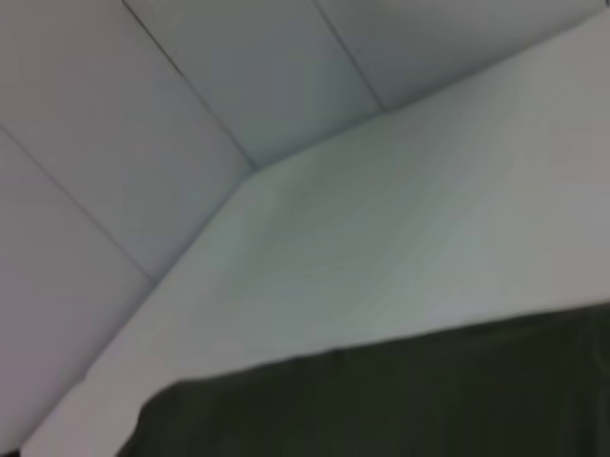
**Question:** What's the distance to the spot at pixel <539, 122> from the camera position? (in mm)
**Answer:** 681 mm, roughly.

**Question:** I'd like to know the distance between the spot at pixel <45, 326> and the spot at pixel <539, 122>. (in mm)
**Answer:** Roughly 805 mm in a straight line.

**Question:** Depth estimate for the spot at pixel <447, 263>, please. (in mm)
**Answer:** The camera is 561 mm from the spot at pixel <447, 263>.

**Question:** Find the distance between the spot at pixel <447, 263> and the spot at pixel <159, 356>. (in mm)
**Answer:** Best guess: 468 mm.

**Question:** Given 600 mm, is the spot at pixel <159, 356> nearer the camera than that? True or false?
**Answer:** False

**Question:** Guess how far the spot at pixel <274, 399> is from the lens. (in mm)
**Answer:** I'd say 561 mm.

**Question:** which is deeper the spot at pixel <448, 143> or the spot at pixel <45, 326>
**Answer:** The spot at pixel <45, 326> is deeper.

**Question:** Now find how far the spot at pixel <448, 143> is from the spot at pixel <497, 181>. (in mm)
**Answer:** Just about 179 mm.

